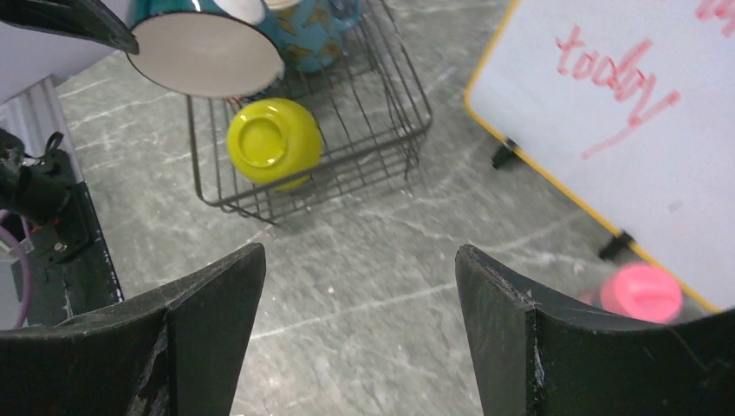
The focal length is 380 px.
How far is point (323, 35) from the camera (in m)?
0.50
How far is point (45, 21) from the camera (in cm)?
24.4
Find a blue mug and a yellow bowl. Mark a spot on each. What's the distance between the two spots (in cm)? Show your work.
Blue mug: at (312, 28), depth ≈ 48.1 cm
Yellow bowl: at (274, 138), depth ≈ 41.9 cm
Offset across the image ≈ 15.6 cm
Depth offset = 48.1 - 41.9 = 6.2 cm
Distance = sqrt(offset across the image^2 + depth offset^2) = sqrt(15.6^2 + 6.2^2) = 16.8 cm
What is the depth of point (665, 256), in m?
0.35
